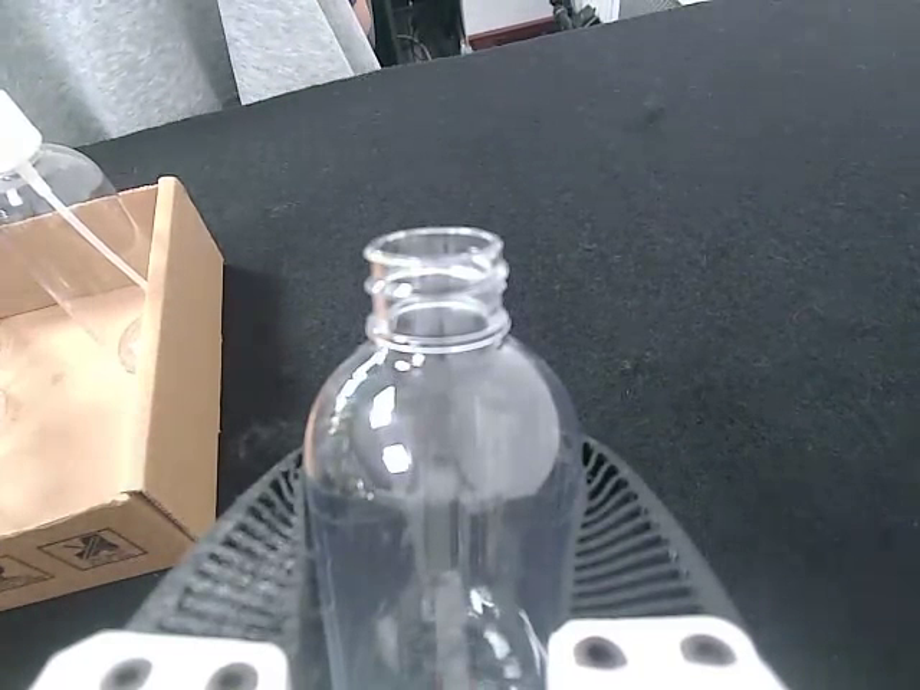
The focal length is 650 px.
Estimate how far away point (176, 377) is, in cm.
22.5
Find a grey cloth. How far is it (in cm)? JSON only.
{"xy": [97, 71], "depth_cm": 42.7}
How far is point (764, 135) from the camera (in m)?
0.284
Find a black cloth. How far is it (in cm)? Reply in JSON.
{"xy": [695, 176], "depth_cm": 27.8}
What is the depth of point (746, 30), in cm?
32.4
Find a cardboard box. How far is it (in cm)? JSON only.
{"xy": [107, 446], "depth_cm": 25.3}
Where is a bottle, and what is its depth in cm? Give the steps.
Pixel: (88, 250)
Edges: (27, 269), (109, 184)
Apparent size = √((109 − 27)² + (269 − 184)²) = 118 px
Actual size ≈ 4.2 cm
Distance from the camera = focal length × actual size / apparent size = 650 × 4.2 / 118 = 23.1 cm
